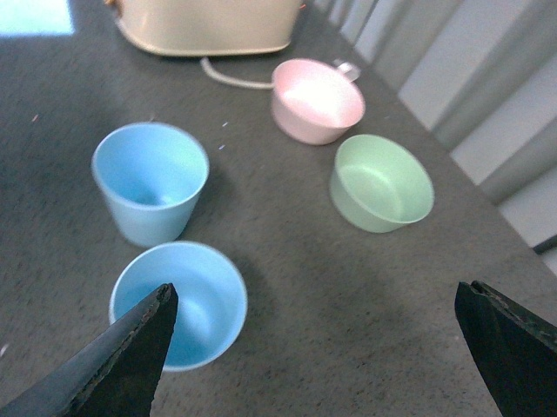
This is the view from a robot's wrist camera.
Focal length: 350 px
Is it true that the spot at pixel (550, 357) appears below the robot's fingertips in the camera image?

Yes.

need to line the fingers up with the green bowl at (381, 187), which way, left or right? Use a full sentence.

The side of the gripper that the green bowl at (381, 187) is on is the right.

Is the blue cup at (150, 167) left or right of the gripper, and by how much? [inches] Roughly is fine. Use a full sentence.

Measured sideways from the fingers, the position of the blue cup at (150, 167) is 5 in left.

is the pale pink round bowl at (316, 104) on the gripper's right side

yes

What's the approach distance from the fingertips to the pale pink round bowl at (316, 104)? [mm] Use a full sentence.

The gripper's remaining advance to be level with the pale pink round bowl at (316, 104) is 404 mm.

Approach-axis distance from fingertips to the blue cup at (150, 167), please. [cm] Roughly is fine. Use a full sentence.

The forward distance from the fingertips along the gripper's pointing direction to the blue cup at (150, 167) is 19 cm.

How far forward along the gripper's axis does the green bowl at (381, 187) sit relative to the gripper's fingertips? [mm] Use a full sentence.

Along where the gripper points, the separation between its tips and the green bowl at (381, 187) is 312 mm.

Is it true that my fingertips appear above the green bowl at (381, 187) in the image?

No.

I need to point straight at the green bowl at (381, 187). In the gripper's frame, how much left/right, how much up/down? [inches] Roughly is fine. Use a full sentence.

To center the green bowl at (381, 187) on the tool axis, the gripper moves 5 in right and 5 in down.

